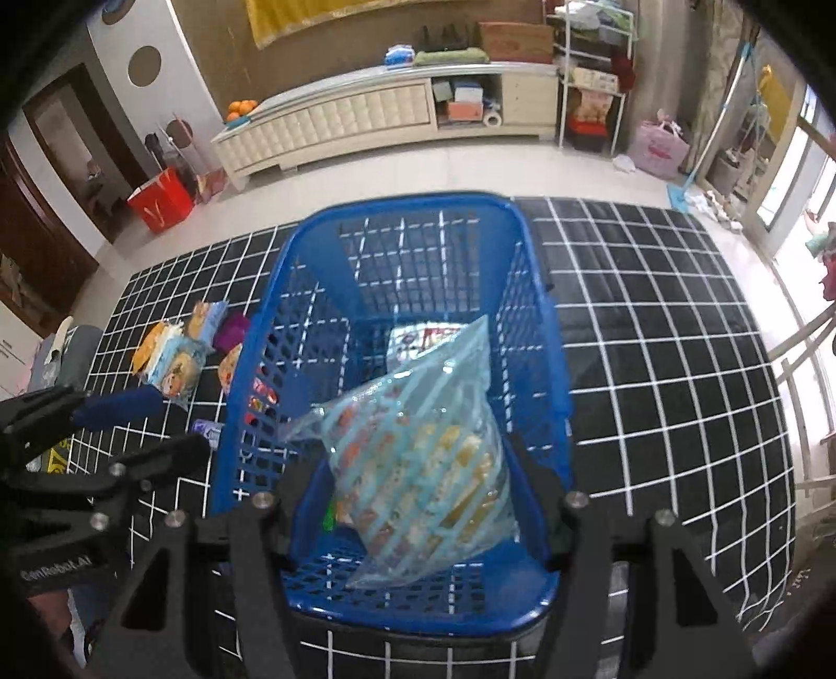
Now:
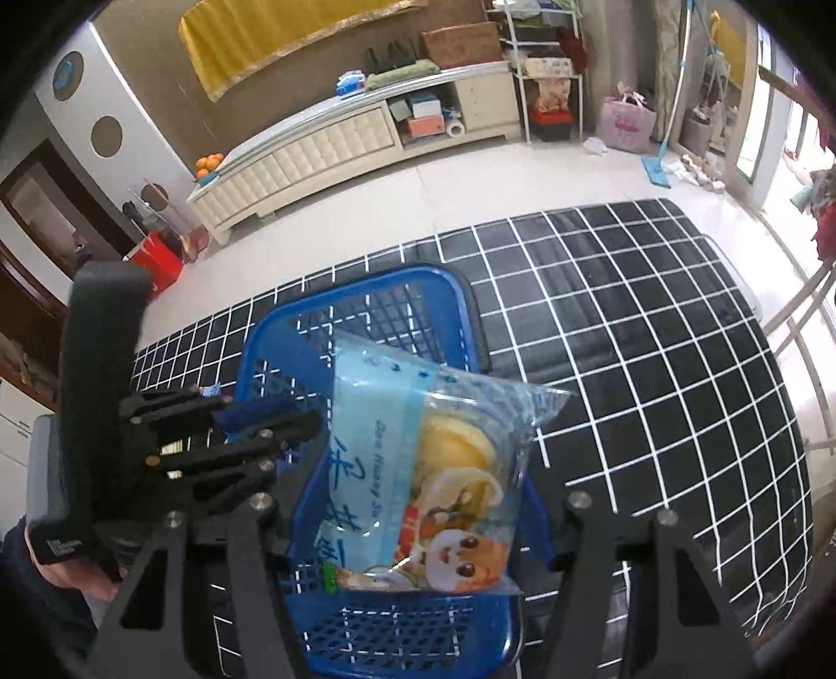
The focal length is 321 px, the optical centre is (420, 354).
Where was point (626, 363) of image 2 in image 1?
[645, 341]
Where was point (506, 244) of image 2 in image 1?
[542, 217]
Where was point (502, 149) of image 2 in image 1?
[533, 148]
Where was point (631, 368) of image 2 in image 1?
[649, 347]
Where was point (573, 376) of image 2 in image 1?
[596, 343]
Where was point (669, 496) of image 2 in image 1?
[676, 473]
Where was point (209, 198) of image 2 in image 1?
[235, 141]
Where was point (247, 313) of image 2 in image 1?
[269, 240]
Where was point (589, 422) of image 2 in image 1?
[608, 387]
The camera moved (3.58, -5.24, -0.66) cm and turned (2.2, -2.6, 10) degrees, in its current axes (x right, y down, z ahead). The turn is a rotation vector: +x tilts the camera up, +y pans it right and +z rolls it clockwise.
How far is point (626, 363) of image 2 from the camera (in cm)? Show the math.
In image 1: (645, 341)
Lens distortion: too large to triangulate
Depth ≈ 26.7 cm
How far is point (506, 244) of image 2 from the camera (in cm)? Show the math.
In image 1: (542, 217)
Lens distortion: too large to triangulate
Depth ≈ 37.7 cm
